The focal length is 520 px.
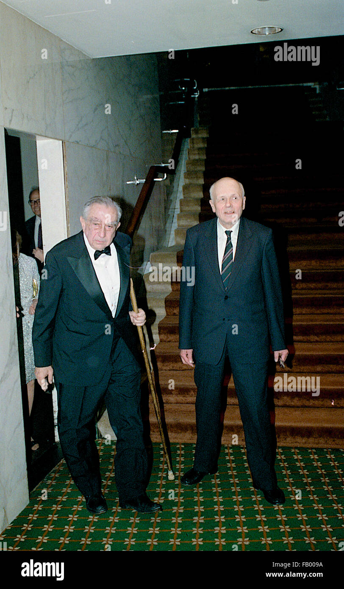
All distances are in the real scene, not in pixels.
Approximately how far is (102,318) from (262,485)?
1.40 metres

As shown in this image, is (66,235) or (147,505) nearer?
(147,505)

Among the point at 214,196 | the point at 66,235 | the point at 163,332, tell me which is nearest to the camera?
the point at 214,196

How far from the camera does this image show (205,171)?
7355 millimetres

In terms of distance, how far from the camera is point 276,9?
3010 millimetres

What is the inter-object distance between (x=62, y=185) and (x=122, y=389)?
5.19 feet

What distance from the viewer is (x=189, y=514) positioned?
3020 mm

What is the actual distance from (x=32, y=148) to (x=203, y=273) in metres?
4.67

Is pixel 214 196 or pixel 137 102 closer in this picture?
pixel 214 196

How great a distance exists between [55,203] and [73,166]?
12.5 inches

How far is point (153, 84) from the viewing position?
6.45 m

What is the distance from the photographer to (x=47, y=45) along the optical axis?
3.38 m

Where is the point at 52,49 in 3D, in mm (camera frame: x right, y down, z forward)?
(-795, -1629, 3455)

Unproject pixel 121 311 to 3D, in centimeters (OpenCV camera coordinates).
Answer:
(-29, 10, 297)

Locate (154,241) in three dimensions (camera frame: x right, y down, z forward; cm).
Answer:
(-19, -56, 548)

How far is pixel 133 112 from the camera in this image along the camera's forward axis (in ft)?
18.2

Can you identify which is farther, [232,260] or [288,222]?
[288,222]

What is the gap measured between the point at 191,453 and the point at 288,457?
2.28 ft

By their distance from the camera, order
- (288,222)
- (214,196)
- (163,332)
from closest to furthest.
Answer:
1. (214,196)
2. (163,332)
3. (288,222)

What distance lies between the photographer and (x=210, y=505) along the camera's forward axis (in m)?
3.11

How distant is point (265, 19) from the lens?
3186mm

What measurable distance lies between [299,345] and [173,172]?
2.86m
